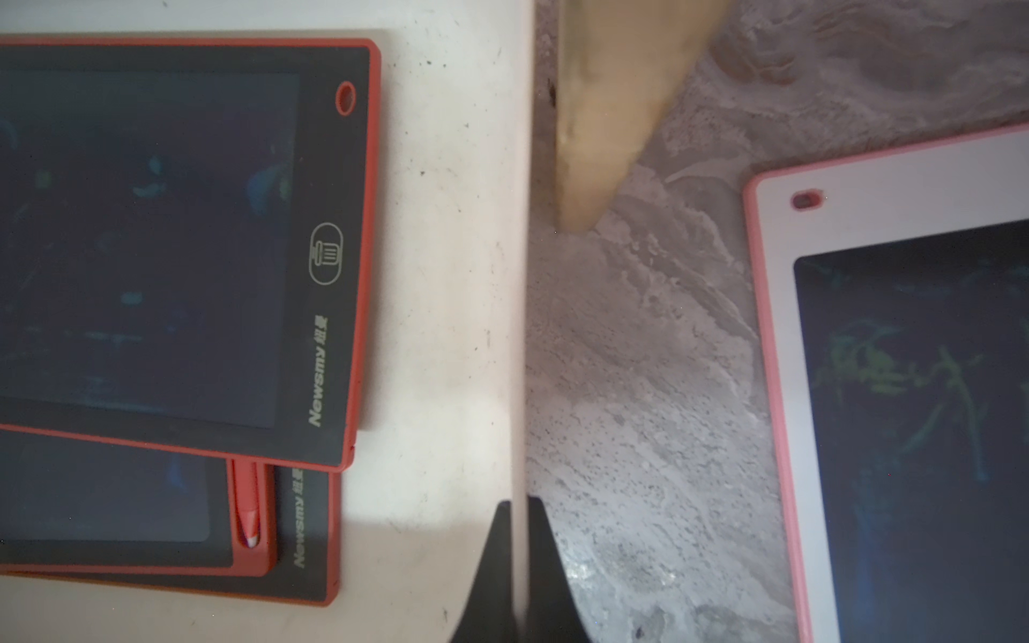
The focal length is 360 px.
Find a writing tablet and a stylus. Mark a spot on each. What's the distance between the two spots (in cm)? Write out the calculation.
Writing tablet: pixel (187, 157), depth ~ 12.6 cm
Stylus: pixel (244, 467), depth ~ 13.1 cm
Difference in the image plane ~ 10.5 cm
Depth difference = 13.1 - 12.6 = 0.5 cm
Distance = sqrt(difference in the image plane**2 + depth difference**2) = sqrt(10.5**2 + 0.5**2) = 10.5 cm
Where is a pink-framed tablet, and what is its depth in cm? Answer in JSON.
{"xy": [891, 237], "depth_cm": 12.3}
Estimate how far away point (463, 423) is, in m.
0.14
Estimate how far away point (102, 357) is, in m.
0.13
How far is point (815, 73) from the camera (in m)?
0.13
